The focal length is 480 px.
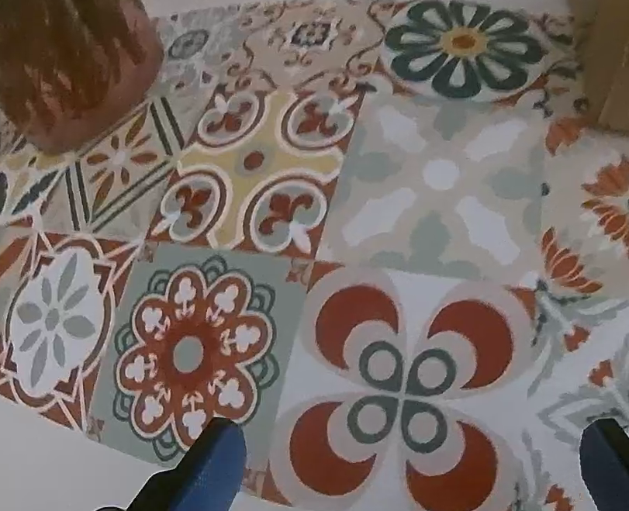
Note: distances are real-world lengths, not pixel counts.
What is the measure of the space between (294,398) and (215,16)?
0.278m

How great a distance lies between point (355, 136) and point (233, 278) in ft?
0.297

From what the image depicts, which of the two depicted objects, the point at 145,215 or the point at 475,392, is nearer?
the point at 475,392

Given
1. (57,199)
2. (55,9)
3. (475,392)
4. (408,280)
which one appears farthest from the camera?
(57,199)

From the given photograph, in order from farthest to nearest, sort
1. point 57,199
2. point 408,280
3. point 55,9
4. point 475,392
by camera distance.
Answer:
point 57,199, point 55,9, point 408,280, point 475,392

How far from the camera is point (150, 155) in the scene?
0.262 meters

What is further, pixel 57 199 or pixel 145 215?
pixel 57 199

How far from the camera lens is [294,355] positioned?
188 millimetres

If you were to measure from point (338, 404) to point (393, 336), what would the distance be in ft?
0.111

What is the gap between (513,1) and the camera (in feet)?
0.855

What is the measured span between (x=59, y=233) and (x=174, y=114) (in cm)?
9.8

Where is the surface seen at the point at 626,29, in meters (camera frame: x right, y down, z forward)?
(0.117, -0.095, 0.144)

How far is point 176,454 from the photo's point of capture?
0.595ft

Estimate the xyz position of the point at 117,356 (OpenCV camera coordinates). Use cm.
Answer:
(-9.5, 4.5, 20.9)

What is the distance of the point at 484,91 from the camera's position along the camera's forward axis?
0.747 feet

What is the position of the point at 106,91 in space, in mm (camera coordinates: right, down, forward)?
(-136, -105, 273)

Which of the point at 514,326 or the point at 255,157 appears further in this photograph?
the point at 255,157

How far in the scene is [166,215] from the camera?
9.35 inches

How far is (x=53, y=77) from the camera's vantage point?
0.802 feet

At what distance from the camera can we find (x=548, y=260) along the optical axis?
0.589 feet

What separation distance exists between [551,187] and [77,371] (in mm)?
241

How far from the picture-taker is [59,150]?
0.285m

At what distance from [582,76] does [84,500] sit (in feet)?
1.091
